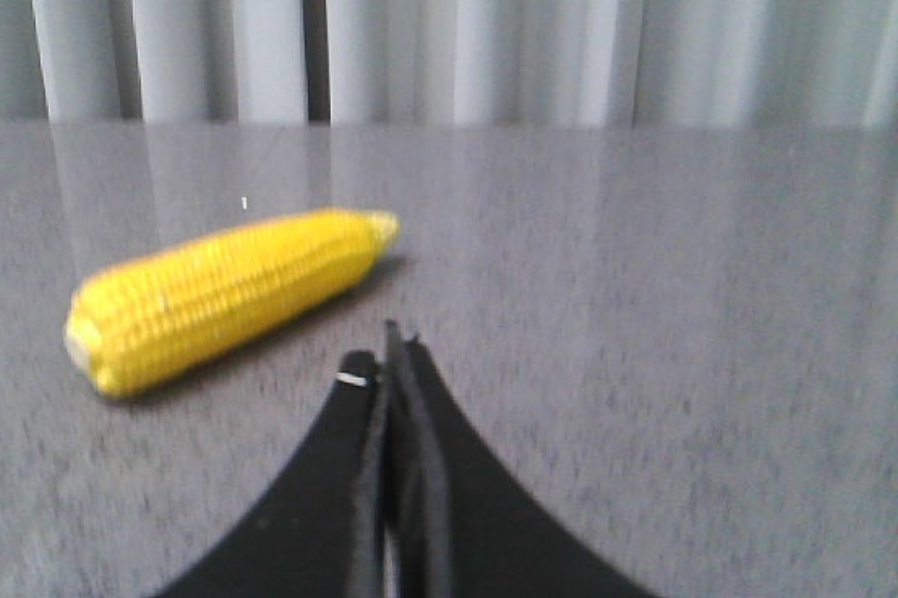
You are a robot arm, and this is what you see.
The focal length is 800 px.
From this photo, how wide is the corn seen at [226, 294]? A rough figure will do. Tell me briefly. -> Probably around 5 centimetres.
